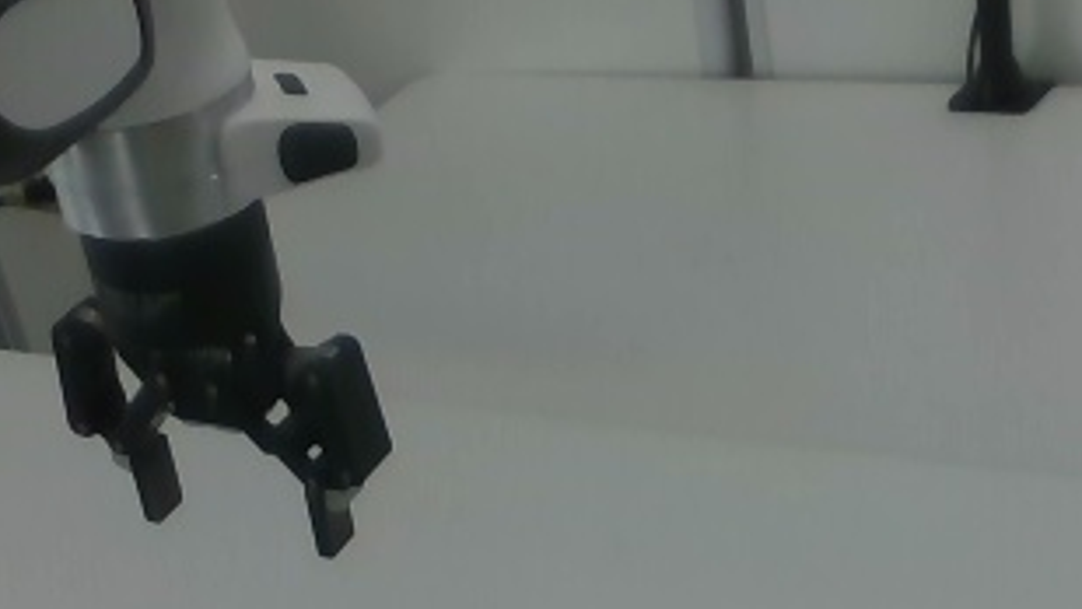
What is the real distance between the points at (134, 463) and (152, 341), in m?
0.105
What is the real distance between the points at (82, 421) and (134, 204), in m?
0.160
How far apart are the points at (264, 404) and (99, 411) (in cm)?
9.8
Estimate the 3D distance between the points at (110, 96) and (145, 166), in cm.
5.7
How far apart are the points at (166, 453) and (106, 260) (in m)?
0.141
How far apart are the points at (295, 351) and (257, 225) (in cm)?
5.5
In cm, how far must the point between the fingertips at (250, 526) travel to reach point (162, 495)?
4.5
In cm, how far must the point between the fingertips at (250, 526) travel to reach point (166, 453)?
5.2
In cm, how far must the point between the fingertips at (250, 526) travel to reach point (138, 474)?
5.5
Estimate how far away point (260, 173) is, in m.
0.826
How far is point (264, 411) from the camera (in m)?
0.895
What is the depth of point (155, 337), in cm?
85.4
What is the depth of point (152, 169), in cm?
80.3
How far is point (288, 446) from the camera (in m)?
0.890
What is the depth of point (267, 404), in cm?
89.1
